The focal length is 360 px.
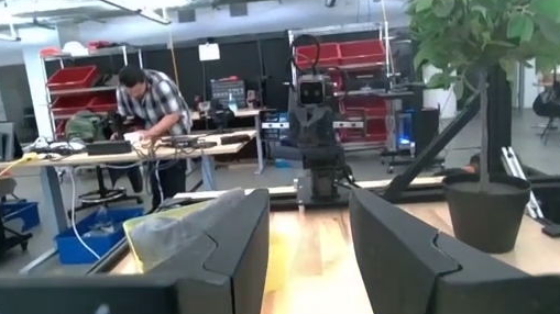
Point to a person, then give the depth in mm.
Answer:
(150,109), 2545 mm

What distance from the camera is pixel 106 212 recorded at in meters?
2.980

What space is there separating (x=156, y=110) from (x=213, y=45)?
2652 mm

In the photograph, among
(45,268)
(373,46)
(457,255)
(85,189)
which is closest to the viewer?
(457,255)

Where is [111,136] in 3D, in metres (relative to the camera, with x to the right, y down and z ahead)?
(-1.403, -0.171, 2.948)

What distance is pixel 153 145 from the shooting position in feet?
7.542

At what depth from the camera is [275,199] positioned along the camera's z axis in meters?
0.821

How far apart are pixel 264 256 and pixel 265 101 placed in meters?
4.877

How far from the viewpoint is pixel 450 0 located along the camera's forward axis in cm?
44.7

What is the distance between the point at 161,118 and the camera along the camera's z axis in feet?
8.340

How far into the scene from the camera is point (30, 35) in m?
4.972

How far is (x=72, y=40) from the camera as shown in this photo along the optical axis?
499.9 cm

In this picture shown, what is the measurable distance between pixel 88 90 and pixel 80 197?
1.866m

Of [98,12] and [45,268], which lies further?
[98,12]

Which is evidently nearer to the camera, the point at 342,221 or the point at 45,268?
the point at 342,221

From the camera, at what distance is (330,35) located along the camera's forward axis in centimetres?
472.5

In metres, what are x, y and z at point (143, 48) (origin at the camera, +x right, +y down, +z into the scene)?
(-1.922, -1.527, 4.941)

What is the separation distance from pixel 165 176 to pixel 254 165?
2361 millimetres
